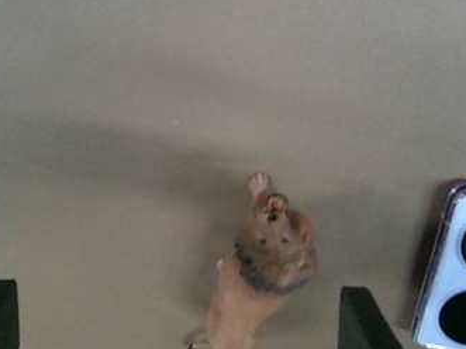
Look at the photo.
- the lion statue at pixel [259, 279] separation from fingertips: 5.1 centimetres
